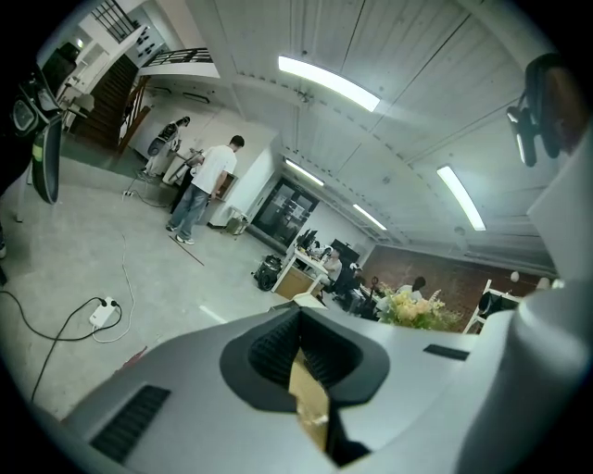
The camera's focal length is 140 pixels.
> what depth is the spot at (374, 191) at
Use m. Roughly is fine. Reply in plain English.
Measured from the camera, the spot at (374, 191) is 3.0 m away.
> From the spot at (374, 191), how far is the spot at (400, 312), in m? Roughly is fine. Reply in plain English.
distance from the spot at (374, 191) to the spot at (400, 312) is roughly 3.4 m
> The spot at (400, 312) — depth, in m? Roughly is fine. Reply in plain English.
The spot at (400, 312) has a depth from the camera of 0.3 m.
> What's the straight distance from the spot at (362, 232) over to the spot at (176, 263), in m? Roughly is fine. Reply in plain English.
Taking depth into account, the spot at (362, 232) and the spot at (176, 263) are 5.2 m apart.
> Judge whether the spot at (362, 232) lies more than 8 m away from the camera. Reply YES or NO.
NO
